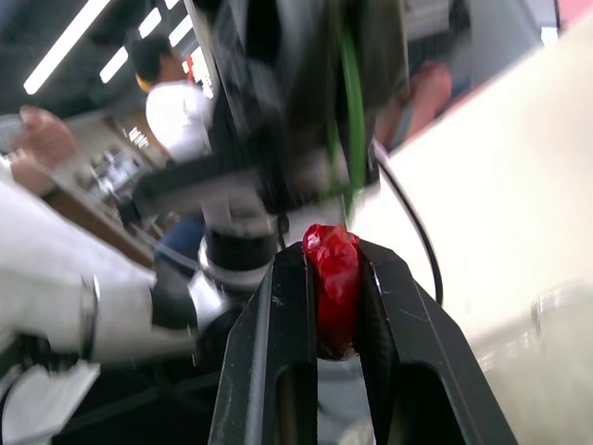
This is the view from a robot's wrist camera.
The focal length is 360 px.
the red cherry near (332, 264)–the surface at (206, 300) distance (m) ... 0.24
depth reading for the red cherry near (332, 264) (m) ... 0.07
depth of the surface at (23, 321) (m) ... 0.23
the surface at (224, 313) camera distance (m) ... 0.28
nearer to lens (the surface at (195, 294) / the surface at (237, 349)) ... surface at (237, 349)
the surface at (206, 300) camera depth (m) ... 0.29
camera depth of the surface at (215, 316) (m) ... 0.28
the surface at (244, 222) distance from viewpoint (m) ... 0.25
